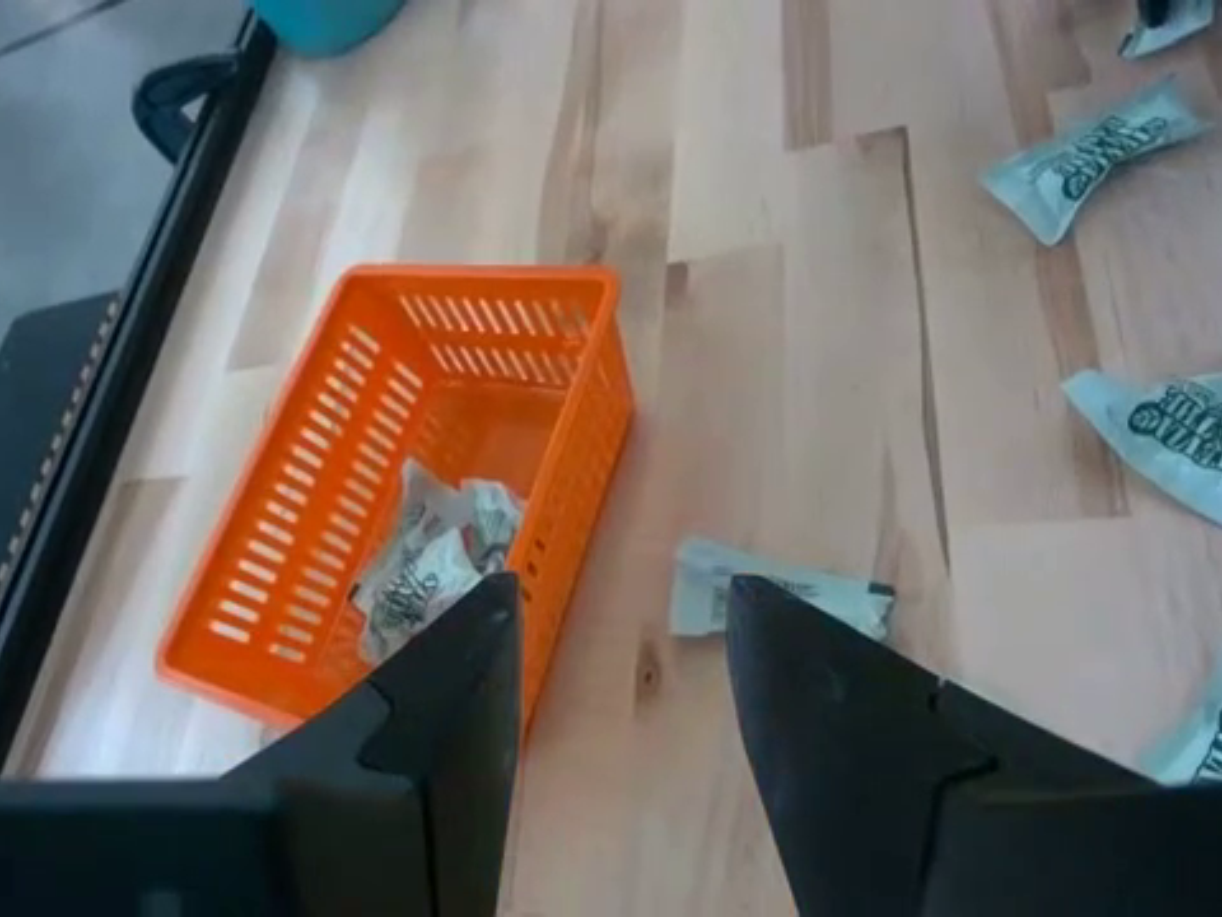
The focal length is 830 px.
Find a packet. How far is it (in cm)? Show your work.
Position in the image: (1045, 179)
Endpoints: (1014, 212), (1176, 88)
Size in the image = √((1176 - 1014)² + (212 - 88)²) = 204 px
Physical size ≈ 6.3 cm
Depth = focal length × physical size / size in the image = 830 × 6.3 / 204 = 25.6 cm
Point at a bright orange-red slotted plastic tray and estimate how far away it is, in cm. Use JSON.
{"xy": [462, 373], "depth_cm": 31.6}
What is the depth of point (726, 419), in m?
0.271
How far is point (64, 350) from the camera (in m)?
2.067
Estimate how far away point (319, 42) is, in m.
0.477
